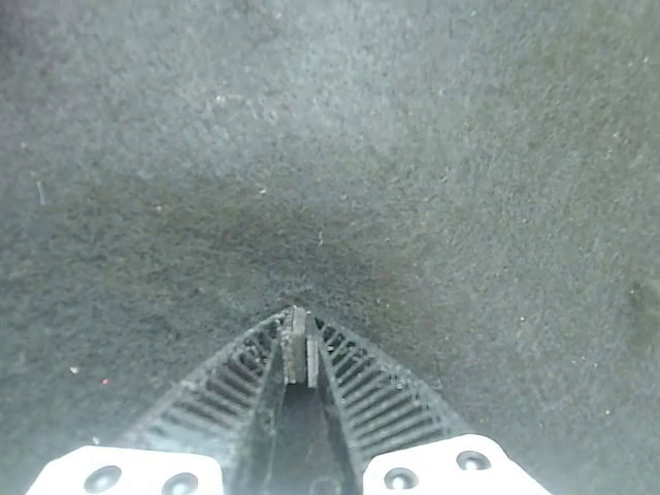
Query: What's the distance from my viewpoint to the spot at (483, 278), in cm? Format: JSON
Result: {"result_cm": 13.0}
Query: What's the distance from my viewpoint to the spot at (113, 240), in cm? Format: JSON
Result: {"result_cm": 11.6}
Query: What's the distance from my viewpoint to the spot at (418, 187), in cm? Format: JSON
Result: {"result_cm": 12.9}
